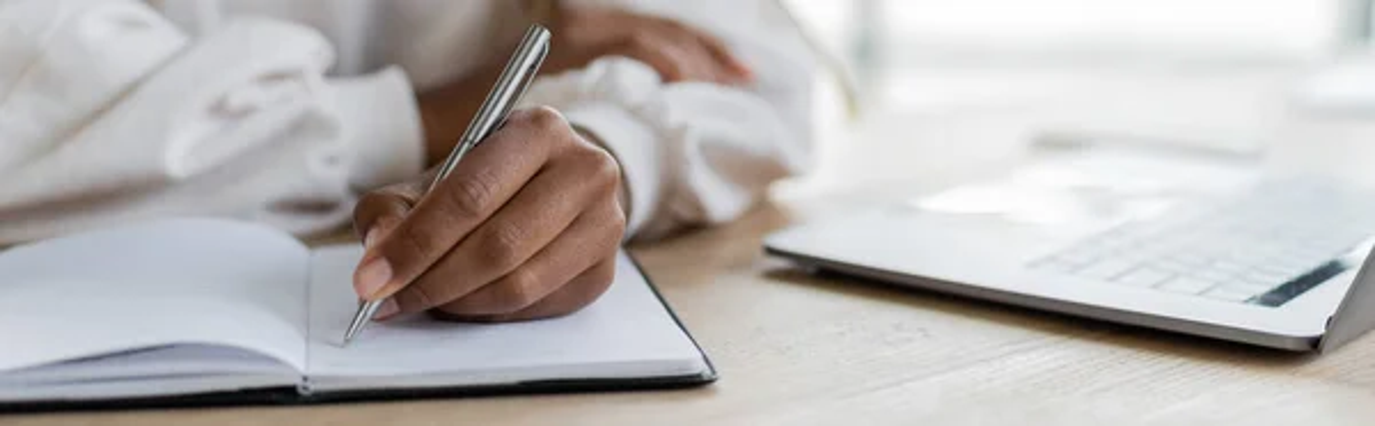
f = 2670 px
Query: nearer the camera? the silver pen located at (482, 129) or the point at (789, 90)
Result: silver pen located at (482, 129)
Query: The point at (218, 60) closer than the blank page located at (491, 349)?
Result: no
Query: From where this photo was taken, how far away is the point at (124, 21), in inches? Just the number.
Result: 46.4
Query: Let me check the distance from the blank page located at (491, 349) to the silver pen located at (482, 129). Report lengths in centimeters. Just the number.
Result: 8.7
